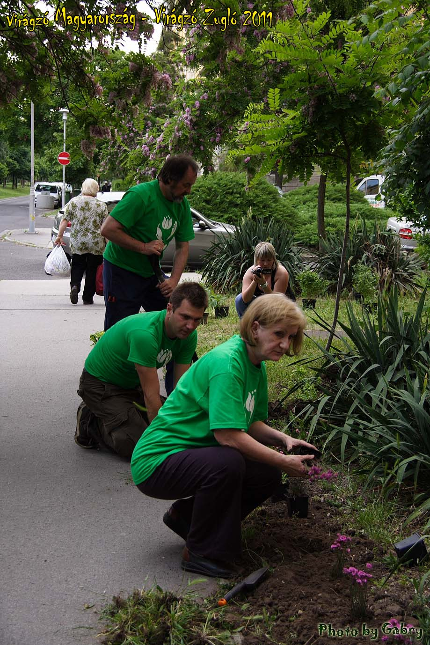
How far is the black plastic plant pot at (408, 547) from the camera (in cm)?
330.5
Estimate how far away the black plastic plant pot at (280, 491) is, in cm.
387.5
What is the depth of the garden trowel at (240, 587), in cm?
310.0
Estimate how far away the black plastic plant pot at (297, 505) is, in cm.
385.5
